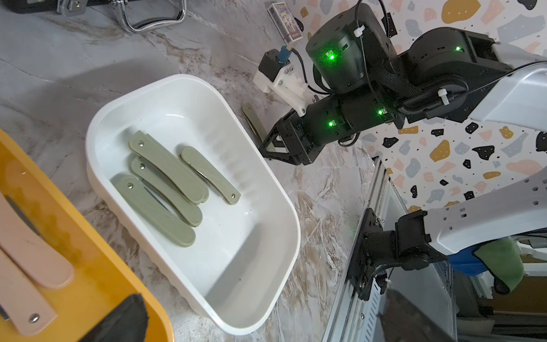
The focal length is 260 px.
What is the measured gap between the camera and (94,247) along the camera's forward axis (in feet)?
0.594

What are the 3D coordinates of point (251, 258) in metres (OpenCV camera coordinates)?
(-0.030, 0.108, 0.342)

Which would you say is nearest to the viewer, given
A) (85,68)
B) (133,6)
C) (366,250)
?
(85,68)

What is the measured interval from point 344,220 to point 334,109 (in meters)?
0.297

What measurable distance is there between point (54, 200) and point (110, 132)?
0.096 meters

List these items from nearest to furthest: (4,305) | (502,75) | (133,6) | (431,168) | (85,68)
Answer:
(4,305) → (502,75) → (85,68) → (133,6) → (431,168)

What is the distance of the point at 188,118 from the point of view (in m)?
0.317

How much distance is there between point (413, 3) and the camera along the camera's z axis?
573 mm

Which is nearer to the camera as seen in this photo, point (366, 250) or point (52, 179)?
point (52, 179)

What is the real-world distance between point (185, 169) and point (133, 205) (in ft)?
0.220

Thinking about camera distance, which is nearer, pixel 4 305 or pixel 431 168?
pixel 4 305

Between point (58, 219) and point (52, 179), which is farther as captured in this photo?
point (52, 179)

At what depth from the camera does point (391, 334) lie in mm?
90

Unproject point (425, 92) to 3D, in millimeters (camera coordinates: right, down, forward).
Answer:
(145, -70, 248)

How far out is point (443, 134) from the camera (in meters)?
0.688

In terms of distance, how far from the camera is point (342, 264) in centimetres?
50.2

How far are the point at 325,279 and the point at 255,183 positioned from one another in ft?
0.739

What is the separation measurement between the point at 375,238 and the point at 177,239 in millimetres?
426

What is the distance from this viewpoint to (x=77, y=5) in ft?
0.804

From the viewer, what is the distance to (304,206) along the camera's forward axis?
1.526 feet

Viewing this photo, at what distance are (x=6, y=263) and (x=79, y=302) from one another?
0.059m

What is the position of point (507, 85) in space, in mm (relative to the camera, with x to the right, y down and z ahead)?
(210, -72, 235)

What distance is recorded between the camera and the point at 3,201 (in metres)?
0.187
